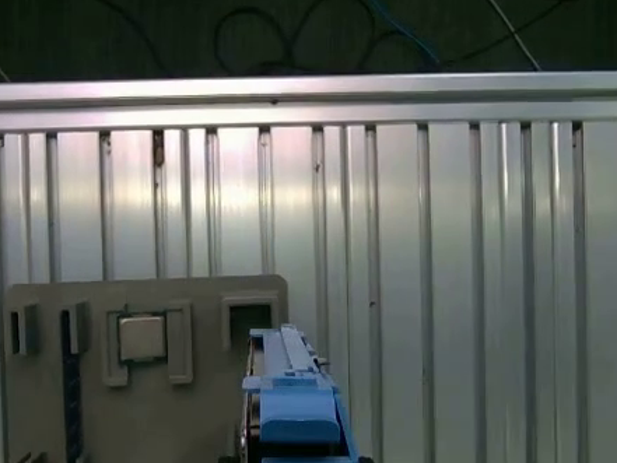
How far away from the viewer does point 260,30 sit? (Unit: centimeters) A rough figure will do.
128
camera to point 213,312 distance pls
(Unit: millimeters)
400
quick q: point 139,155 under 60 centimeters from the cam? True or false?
true
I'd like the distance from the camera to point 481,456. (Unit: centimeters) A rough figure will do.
43
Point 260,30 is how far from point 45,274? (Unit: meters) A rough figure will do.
1.01
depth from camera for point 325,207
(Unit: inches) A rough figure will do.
17
